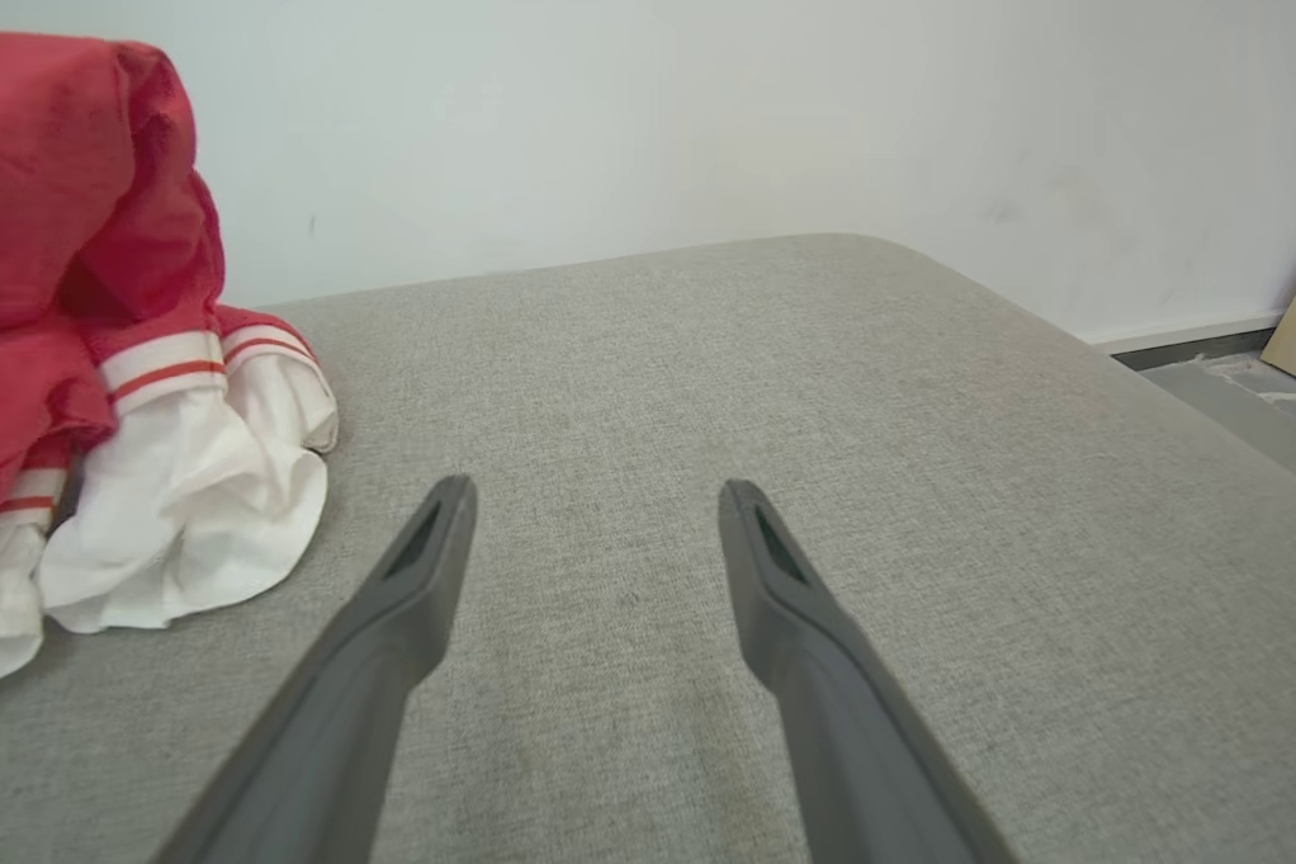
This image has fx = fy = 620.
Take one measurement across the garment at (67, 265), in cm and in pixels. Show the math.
Actual span ~ 15.7 cm
Opposite edges: (67, 37), (67, 628)
Span in the image = 628 - 37 = 591 px
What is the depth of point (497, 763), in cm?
14.9
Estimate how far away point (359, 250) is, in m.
0.576
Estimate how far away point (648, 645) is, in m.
0.171
